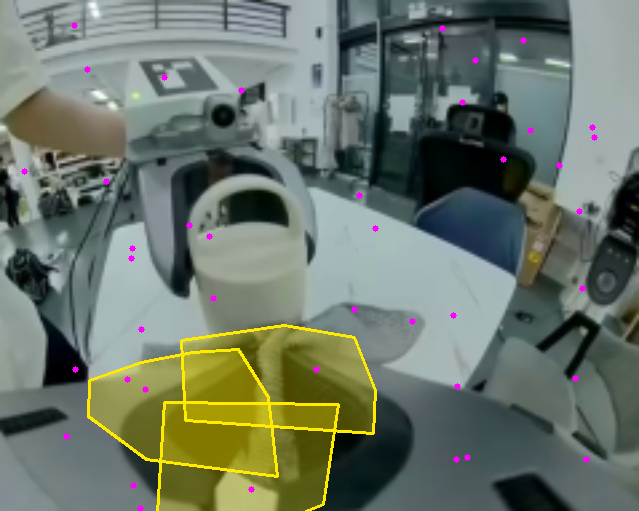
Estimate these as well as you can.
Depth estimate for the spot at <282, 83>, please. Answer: about 3.93 meters
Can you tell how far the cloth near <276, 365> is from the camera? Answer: about 0.09 meters
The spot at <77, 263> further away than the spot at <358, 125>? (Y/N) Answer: N
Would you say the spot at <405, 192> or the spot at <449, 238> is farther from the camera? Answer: the spot at <405, 192>
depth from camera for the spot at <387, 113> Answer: about 3.13 meters
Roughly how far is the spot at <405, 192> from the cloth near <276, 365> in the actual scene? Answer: about 3.76 meters
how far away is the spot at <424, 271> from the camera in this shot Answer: about 0.42 meters
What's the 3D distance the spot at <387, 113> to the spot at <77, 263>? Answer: about 4.46 meters
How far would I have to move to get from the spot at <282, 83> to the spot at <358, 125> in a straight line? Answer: about 2.14 meters
